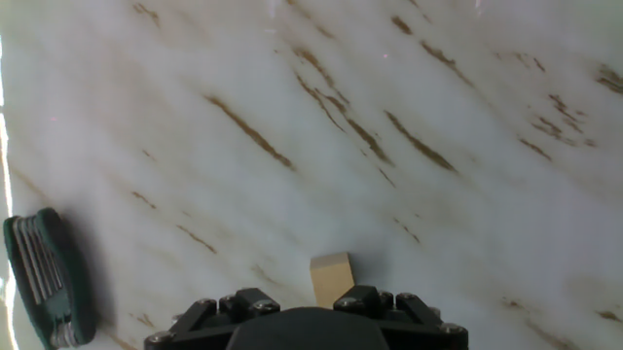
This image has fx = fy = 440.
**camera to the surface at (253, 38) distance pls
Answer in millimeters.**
~338 millimeters

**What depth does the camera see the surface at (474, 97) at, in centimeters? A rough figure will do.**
~34 centimeters

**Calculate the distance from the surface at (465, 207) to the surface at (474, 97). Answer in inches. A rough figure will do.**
~3 inches

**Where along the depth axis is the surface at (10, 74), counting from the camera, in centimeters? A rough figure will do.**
~35 centimeters

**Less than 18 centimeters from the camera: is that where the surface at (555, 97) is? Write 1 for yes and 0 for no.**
0

